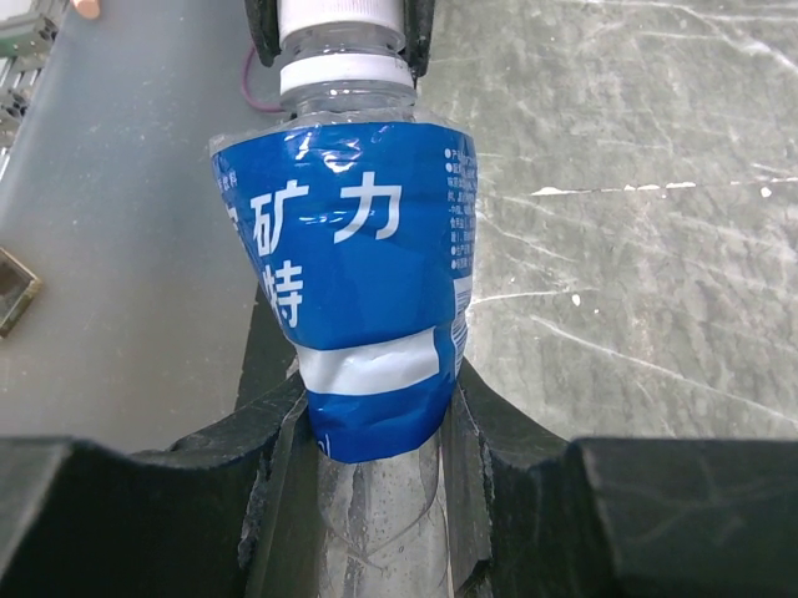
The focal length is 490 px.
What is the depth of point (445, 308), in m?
0.099
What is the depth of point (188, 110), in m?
0.510
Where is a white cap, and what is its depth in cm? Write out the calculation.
Pixel: (333, 67)
Edge pixels: (281, 76), (409, 68)
Size in the image = √((409 − 281)² + (76 − 68)²) = 128 px
Actual size ≈ 2.8 cm
Distance = focal length × actual size / size in the image = 490 × 2.8 / 128 = 10.7 cm
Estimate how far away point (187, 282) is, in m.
0.434
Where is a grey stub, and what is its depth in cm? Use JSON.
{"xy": [20, 285], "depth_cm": 48.5}
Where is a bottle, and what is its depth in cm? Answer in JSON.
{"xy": [350, 198], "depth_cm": 8.8}
